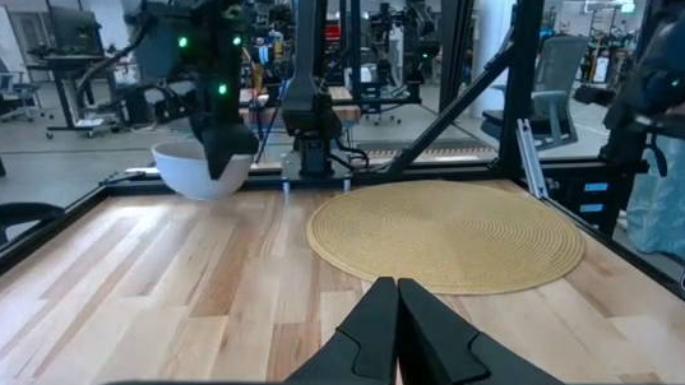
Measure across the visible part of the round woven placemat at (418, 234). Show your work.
Actual size ≈ 36.8 cm
Edges: (309, 222), (582, 253)
Apparent size = sqrt((582 - 309)^2 + (253 - 222)^2) = 275 px
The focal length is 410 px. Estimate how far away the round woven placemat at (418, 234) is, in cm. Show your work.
Depth = focal length * actual size / apparent size = 410 * 36.8 / 275 = 54.9 cm
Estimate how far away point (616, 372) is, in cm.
32.6
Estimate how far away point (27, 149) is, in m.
3.850
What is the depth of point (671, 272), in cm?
46.2
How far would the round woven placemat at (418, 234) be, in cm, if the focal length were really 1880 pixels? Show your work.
Depth = focal length * actual size / apparent size = 1880 * 36.8 / 275 = 251.6 cm
